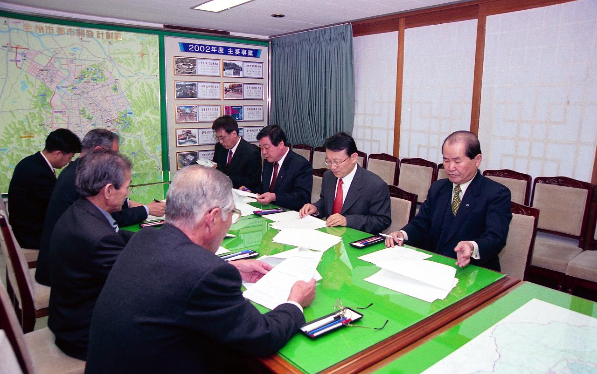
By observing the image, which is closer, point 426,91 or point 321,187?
point 321,187

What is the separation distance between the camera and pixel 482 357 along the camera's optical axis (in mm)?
1221

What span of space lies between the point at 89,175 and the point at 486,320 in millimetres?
1717

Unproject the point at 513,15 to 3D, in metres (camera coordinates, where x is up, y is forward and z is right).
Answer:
(1.62, 3.76, 2.02)

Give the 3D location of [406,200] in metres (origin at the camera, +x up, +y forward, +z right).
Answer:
(-0.09, 2.83, 0.76)

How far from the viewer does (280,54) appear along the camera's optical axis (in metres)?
6.20

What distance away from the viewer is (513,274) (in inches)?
90.8

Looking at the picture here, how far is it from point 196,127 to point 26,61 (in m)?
2.13

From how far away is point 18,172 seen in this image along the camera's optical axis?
3105 mm

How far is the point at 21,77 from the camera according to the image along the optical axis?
175 inches

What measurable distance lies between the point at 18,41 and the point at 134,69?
1232 millimetres

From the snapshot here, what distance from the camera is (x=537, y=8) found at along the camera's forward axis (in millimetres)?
3604

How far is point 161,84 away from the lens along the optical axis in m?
5.43

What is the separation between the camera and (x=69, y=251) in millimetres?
1643

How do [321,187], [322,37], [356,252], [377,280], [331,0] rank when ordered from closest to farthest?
[377,280]
[356,252]
[321,187]
[331,0]
[322,37]

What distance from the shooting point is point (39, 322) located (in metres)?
3.02

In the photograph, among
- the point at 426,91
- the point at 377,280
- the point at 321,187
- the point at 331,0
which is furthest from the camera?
the point at 426,91

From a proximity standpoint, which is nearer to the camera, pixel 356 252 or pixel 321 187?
pixel 356 252

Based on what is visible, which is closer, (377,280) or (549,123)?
(377,280)

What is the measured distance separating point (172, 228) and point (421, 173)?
3.57m

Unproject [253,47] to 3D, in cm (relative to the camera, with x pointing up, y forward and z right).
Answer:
(218, 622, -70)

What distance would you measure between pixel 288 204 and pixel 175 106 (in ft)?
9.82

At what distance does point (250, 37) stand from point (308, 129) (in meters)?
1.69
